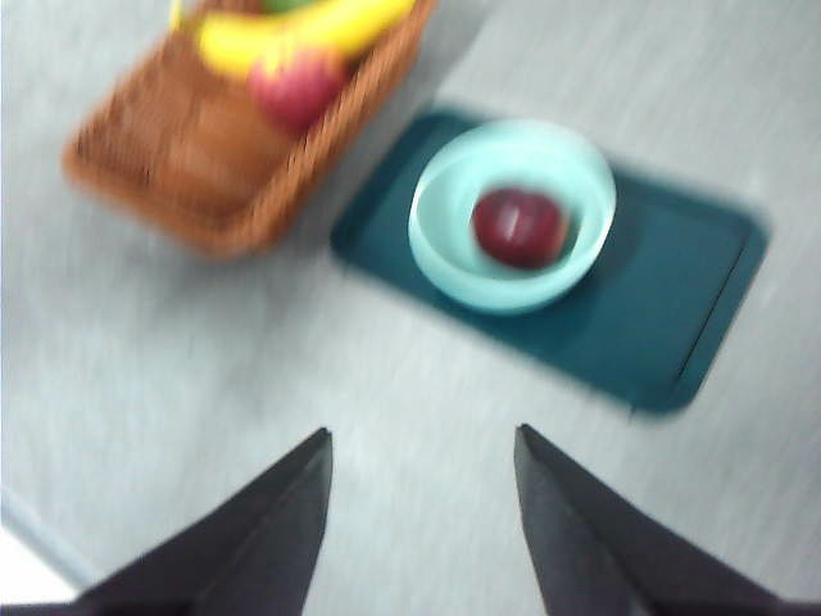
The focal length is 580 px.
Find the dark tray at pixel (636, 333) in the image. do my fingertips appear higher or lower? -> lower
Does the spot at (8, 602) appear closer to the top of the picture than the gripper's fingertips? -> no
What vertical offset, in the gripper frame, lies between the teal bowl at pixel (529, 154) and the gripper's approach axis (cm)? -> up 2.7
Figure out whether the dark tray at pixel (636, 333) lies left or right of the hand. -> right
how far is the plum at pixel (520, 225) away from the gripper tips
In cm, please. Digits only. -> 24.4
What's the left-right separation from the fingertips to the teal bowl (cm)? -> right 7.1
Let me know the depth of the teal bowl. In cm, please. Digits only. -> 38.1
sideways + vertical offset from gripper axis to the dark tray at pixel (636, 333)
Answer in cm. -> right 13.4; down 7.4
